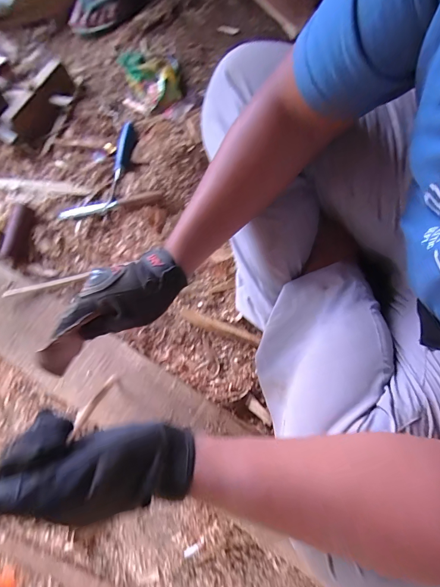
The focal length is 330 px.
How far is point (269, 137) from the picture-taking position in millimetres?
377

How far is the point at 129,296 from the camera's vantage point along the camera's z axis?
388mm

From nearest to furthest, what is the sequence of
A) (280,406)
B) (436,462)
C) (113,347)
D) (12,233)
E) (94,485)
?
1. (94,485)
2. (436,462)
3. (280,406)
4. (113,347)
5. (12,233)

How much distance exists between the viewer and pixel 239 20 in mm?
796

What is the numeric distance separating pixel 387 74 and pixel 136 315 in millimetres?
337

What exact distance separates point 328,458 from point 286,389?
0.447 feet

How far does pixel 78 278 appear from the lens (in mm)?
577

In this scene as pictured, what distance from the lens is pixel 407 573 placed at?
24.1 cm

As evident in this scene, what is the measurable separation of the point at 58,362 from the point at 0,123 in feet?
1.836

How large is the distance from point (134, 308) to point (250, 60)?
1.251 feet

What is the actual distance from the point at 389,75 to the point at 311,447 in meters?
0.326

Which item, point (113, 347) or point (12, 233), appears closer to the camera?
point (113, 347)

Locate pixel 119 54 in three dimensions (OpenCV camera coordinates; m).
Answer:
(-0.240, -0.562, 0.826)

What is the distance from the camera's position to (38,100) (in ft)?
2.376

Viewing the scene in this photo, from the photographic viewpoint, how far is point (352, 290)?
44.1 cm

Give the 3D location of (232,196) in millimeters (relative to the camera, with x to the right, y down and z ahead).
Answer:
(15, -112, 403)

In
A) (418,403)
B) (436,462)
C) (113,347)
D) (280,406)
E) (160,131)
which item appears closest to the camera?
(436,462)

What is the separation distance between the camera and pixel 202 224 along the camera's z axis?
1.336 ft

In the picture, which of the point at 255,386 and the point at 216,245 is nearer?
the point at 216,245

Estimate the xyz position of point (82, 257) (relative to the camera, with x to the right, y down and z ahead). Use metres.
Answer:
(-0.255, -0.063, 0.623)

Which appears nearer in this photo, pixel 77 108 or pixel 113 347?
pixel 113 347

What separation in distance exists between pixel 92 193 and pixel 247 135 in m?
0.407

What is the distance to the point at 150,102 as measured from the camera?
740 mm
